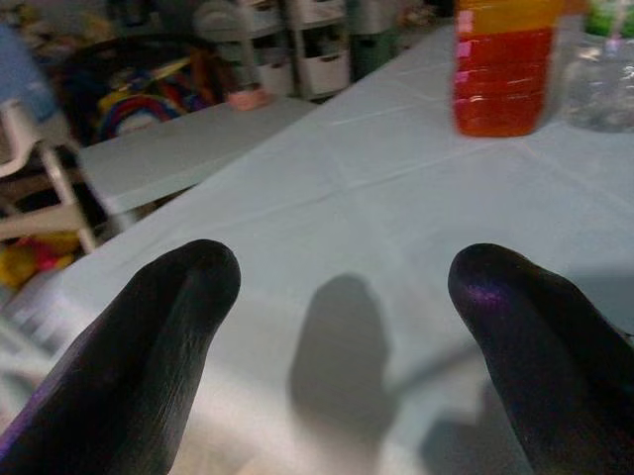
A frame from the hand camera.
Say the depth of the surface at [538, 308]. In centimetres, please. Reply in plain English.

The distance between the lens and the surface at [538, 308] is 6.9 cm.

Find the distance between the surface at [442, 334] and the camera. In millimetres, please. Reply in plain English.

The camera sees the surface at [442, 334] at a depth of 135 mm.

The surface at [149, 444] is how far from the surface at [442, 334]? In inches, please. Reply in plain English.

The Euclidean distance from the surface at [442, 334] to the surface at [149, 444] measures 3.9 in.

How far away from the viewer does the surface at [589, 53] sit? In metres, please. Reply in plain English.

Relative to the camera, the surface at [589, 53] sits at a depth of 0.240 m.

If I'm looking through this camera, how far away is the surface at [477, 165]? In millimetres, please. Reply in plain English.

The distance between the lens and the surface at [477, 165] is 236 mm.

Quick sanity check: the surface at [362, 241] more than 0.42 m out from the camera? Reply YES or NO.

NO

